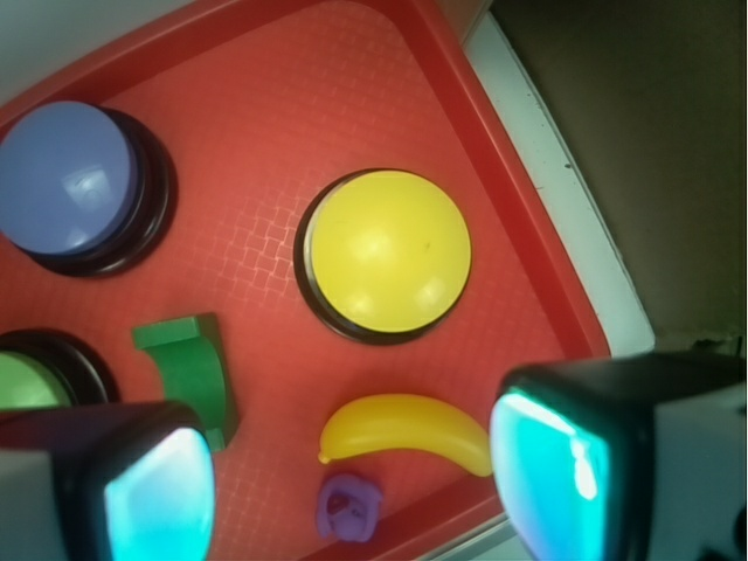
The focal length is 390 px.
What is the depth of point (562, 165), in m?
0.221
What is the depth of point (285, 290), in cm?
19.8
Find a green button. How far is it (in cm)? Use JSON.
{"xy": [29, 386], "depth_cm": 15.6}
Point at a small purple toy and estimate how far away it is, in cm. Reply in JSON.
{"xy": [348, 501], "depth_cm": 17.9}
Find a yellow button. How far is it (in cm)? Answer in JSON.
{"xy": [388, 239], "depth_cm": 16.3}
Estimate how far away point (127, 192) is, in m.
0.164
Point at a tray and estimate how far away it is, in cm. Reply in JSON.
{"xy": [271, 98], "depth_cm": 20.0}
